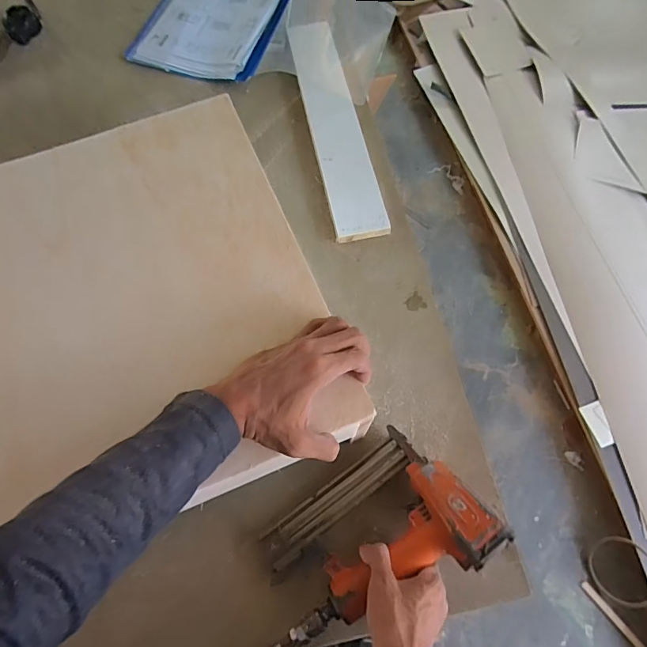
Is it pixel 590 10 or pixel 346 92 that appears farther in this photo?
pixel 590 10

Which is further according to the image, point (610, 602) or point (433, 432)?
point (610, 602)

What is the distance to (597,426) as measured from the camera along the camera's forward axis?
1.261 meters

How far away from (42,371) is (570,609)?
1.370m

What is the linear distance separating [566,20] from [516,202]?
81.4 centimetres

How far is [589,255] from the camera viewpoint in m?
1.393

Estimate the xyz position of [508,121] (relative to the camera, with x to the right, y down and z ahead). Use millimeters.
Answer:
(678, -738, 1618)

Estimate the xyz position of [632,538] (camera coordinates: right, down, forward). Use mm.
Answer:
(805, 560, 1154)

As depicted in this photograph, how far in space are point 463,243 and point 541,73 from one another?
738 mm

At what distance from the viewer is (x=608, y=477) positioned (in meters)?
1.215

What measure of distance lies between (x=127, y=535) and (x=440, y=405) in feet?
1.308

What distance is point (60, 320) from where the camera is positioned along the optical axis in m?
0.437

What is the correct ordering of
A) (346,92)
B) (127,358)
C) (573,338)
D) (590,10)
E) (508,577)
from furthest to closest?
(590,10), (573,338), (346,92), (508,577), (127,358)

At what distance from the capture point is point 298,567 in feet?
1.624

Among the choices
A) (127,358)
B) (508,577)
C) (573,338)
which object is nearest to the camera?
(127,358)

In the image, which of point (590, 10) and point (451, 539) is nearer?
point (451, 539)

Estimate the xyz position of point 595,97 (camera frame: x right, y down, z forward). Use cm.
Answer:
(104.7, -86.8, 170.2)

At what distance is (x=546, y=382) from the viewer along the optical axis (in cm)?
136.5

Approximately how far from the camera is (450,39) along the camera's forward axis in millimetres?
1747

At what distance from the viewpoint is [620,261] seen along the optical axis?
1462 millimetres

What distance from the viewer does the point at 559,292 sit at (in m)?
1.415

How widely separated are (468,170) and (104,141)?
1.391 meters

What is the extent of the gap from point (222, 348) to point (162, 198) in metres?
0.194
